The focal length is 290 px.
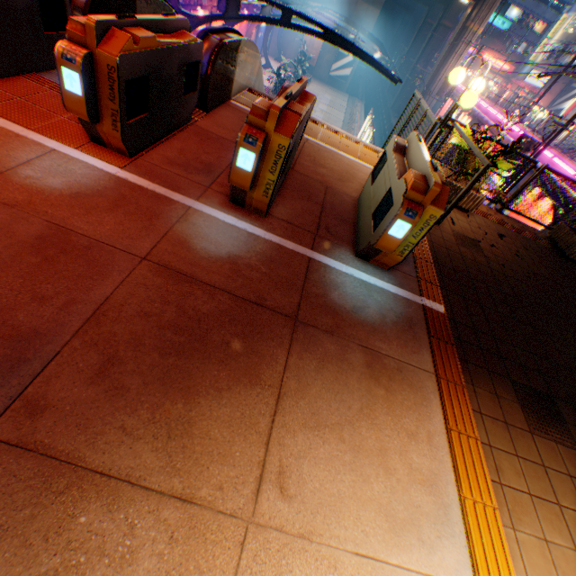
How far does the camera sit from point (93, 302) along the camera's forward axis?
7.07 feet

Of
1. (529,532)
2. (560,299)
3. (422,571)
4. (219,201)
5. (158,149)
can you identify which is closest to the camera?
(422,571)

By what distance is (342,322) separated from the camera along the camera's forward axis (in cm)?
292

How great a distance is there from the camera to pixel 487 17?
27.3 meters

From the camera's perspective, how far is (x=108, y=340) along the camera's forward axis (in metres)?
2.02

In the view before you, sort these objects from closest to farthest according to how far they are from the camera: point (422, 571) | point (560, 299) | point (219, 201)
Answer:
point (422, 571) < point (219, 201) < point (560, 299)

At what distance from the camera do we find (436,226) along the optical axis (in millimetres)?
5363

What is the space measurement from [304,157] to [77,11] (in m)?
4.08

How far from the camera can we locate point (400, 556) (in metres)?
1.79

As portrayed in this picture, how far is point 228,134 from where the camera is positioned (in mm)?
4836

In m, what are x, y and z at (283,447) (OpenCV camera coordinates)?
(-0.03, 1.09, 1.96)

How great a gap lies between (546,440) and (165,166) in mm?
5140

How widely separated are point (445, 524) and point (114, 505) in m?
2.12

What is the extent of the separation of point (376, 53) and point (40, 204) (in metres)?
25.5

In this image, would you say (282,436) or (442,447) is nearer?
(282,436)

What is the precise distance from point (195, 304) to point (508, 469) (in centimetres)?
302

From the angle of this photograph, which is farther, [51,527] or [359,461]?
[359,461]

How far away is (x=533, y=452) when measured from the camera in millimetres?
2684

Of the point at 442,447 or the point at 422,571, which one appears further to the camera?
the point at 442,447

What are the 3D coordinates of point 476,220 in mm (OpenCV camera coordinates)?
(4153, -1477, 6344)

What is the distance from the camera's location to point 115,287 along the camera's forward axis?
2.30 metres

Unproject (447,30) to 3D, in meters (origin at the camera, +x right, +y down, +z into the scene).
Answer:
(21.18, -34.19, 38.19)

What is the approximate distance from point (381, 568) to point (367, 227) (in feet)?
10.5
